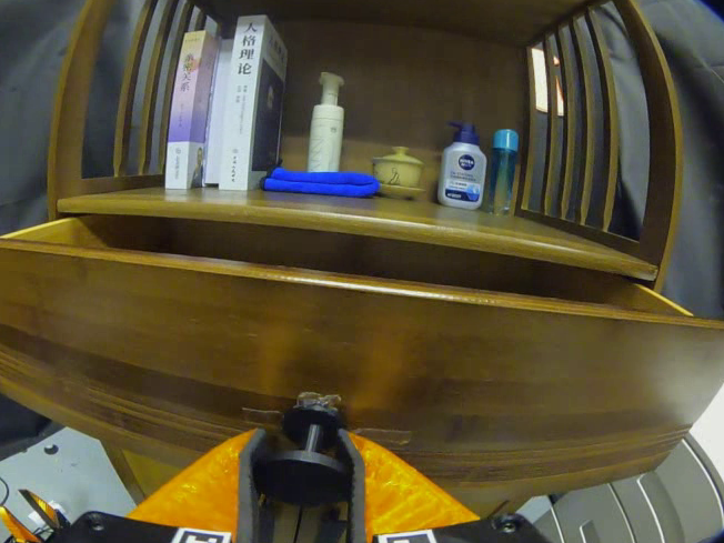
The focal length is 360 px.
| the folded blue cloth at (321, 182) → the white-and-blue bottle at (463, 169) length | 195 millimeters |
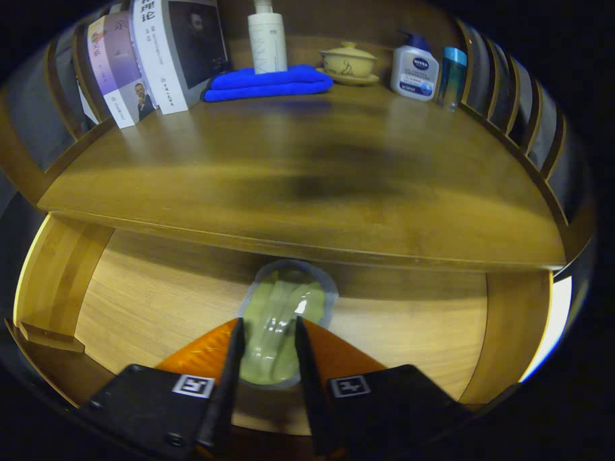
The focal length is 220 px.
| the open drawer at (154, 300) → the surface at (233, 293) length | 82 millimeters |
